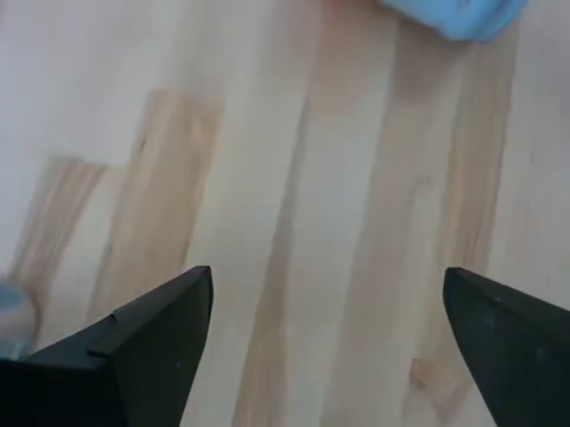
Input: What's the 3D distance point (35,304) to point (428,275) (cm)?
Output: ~21.2 centimeters.
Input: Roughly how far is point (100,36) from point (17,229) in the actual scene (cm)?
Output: ~11.5 centimeters.
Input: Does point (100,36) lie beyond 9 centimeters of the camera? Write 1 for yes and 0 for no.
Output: 1
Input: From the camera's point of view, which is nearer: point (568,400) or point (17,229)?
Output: Point (568,400).
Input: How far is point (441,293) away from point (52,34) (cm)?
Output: ~26.1 centimeters.
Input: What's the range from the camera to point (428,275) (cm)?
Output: ~21.6 centimeters.
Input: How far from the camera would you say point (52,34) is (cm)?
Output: ~21.6 centimeters.
